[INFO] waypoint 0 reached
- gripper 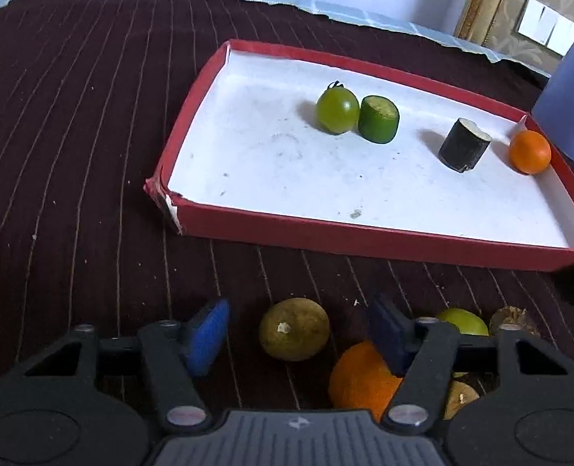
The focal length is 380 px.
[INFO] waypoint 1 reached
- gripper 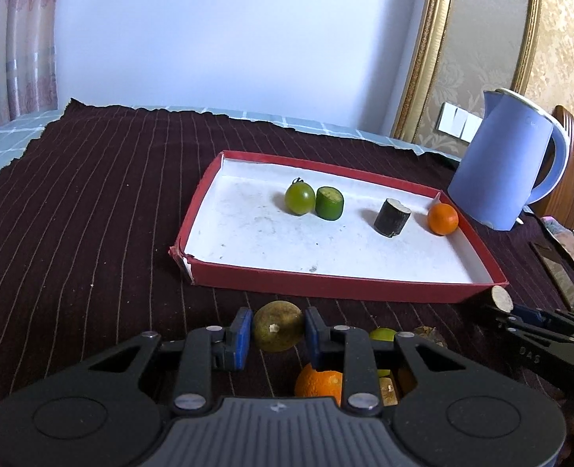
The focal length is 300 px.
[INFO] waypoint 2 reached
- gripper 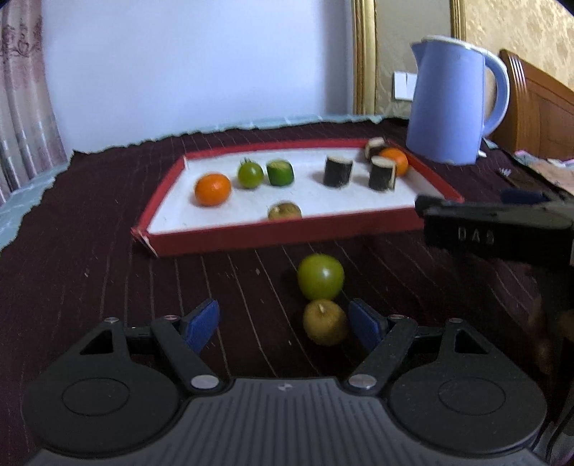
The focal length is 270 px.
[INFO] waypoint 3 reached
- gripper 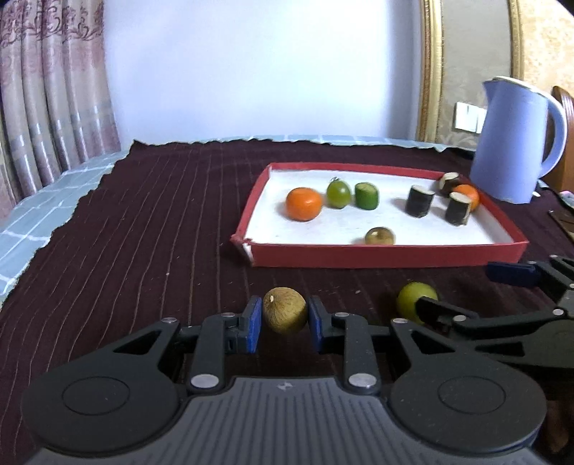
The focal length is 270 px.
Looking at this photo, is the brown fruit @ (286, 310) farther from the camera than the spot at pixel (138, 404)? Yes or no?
yes

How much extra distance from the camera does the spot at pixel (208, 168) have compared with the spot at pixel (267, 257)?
~23.3 centimeters

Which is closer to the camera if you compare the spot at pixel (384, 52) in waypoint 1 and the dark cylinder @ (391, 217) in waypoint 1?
the dark cylinder @ (391, 217) in waypoint 1

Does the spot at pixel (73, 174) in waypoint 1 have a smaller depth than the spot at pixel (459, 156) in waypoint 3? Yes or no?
yes

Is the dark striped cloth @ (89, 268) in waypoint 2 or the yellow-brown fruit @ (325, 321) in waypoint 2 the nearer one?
the yellow-brown fruit

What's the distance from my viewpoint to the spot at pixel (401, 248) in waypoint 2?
~23.0 centimeters

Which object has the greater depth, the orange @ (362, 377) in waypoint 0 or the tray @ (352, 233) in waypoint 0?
the tray

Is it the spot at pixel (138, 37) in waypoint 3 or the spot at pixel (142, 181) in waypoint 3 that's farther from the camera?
the spot at pixel (138, 37) in waypoint 3

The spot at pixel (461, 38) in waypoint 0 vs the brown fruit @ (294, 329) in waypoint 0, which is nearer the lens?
the brown fruit @ (294, 329) in waypoint 0

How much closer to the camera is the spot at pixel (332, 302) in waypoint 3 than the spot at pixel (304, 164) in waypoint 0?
3.7 centimeters

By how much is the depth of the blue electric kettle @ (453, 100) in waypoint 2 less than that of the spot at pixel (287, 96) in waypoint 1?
49.8 centimeters

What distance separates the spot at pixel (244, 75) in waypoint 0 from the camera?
~30.3 centimeters

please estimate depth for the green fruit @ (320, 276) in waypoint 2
~17.5 centimeters

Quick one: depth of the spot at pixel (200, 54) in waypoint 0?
~33.1 centimeters

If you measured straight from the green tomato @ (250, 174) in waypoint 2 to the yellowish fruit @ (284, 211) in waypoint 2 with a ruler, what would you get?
~9.7 centimeters

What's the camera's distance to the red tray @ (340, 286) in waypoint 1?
~22.1 centimeters

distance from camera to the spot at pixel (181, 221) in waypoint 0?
~17.8 centimeters

